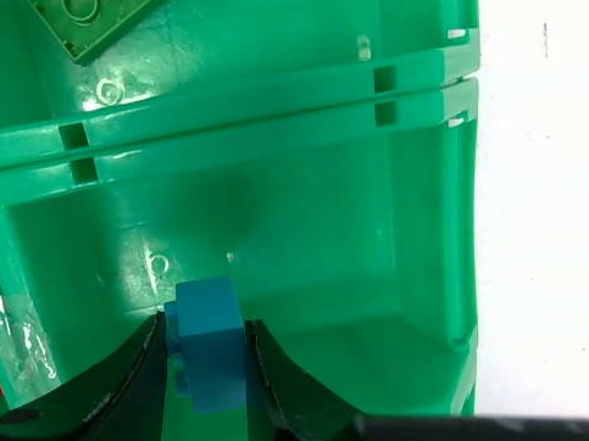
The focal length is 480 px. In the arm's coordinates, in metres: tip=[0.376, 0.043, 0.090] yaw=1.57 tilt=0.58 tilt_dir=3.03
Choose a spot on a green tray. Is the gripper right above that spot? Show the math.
Green tray: pixel (254, 46)
Where the gripper would land: (207, 326)
Offset right in the image ≈ 0.022 m
Offset up in the image ≈ 0.091 m
Image right, in the arm's axes = (cos(yaw), sin(yaw)) = (cos(1.57), sin(1.57)) = (0.001, 1.000)
Image up, in the arm's axes = (-sin(yaw), cos(yaw)) = (-1.000, 0.001)
Move = offset right × image right + offset up × image up = 0.022 × (0.001, 1.000) + 0.091 × (-1.000, 0.001) = (-0.091, 0.022) m
Goal = tip + move = (0.376, 0.043) + (-0.091, 0.022) = (0.285, 0.065) m
Distance to move = √((-0.091)² + 0.022²) = 0.094 m
Lined up (within 0.02 m)? 0.094 ≥ 0.02, so no
